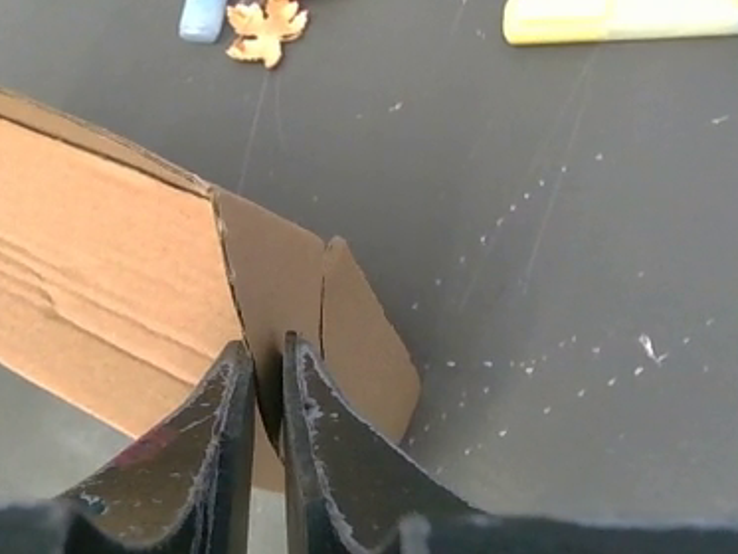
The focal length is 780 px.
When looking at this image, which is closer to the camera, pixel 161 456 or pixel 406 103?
pixel 161 456

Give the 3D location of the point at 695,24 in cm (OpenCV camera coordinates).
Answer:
(14.3, -11.2, 35.3)

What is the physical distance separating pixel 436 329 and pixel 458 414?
0.039 metres

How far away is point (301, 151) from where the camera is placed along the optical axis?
391 millimetres

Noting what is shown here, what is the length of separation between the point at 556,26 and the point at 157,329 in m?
0.262

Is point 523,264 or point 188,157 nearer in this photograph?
point 523,264

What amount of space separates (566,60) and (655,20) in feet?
0.134

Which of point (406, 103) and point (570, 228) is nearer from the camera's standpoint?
point (570, 228)

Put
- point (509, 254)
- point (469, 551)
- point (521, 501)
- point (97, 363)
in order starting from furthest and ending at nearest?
point (509, 254), point (521, 501), point (97, 363), point (469, 551)

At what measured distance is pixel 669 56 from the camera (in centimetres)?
36.4

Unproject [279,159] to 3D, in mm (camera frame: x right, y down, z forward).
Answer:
(-46, -60, 393)

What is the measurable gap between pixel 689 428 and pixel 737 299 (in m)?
0.057

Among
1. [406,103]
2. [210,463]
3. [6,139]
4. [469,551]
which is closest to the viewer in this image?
[469,551]

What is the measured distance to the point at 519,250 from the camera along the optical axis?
357mm

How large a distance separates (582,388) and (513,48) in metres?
0.165

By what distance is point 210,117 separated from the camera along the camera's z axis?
0.408 meters

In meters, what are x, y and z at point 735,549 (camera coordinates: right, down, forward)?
(0.015, 0.012, 0.035)

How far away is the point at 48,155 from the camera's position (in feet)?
0.670

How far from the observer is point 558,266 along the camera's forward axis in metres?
0.351

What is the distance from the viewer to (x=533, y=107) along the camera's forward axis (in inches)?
14.62

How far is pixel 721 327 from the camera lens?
0.332m

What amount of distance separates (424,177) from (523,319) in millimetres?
82

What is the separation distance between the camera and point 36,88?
1.437 feet
